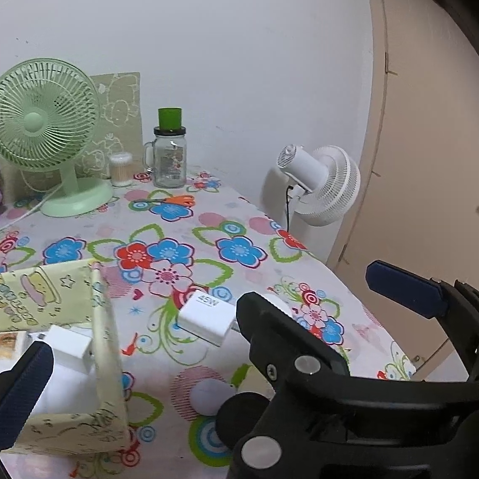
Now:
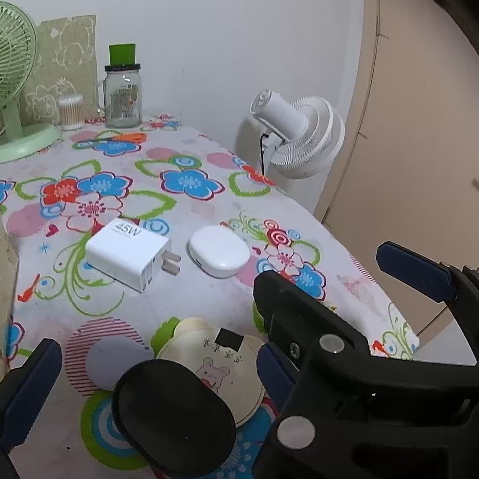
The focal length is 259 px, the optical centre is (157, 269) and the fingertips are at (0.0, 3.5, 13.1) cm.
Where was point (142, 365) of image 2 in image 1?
[234, 398]
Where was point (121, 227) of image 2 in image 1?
[203, 298]
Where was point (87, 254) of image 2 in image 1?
[178, 318]
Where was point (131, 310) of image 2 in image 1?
[214, 360]
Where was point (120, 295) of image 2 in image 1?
[205, 349]
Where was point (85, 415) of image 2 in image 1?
[191, 434]
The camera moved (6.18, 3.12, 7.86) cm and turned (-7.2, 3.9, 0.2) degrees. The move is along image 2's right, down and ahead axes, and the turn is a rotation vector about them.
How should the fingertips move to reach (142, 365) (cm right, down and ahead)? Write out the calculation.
In image 1: (234, 398)
Lens distortion: too large to triangulate
Depth ≈ 13.3 cm
Right of the camera ≈ -0.9 cm
Down from the camera ≈ 5.1 cm
Offset = (right, down, depth) − fingertips = (-0.9, 5.1, 13.3) − (0.0, 3.5, 13.1) = (-0.9, 1.6, 0.2) cm
If I closed now, would that point be between the fingertips? maybe
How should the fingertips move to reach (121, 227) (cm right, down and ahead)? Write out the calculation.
In image 1: (203, 298)
Lens distortion: small
Without the rotation = (203, 298) rotated by (7.2, -3.9, -0.2) degrees = (185, 265)
Parallax in x = 185 − 121 = 64 px
Pixels from centre = 185 − 157 = 28 px
Depth = (focal length × move right − pixels from centre × move ahead) / parallax = (259 × 6.18 − 28 × 7.86) / 64 = (1600.62 − 220.08) / 64 = 1380.54 / 64 = 21.6 cm
Right of the camera = (x − centre x) × depth / focal length = (121 − 157) × 21.6 / 259 = -3.0 cm
Down from the camera = (y − centre y) × depth / focal length = (227 − 269) × 21.6 / 259 = -3.5 cm
Offset = (right, down, depth) − fingertips = (-3.0, -3.5, 21.6) − (0.0, 3.5, 13.1) = (-3.0, -7.0, 8.5) cm
If I closed now, would that point be between the fingertips? no
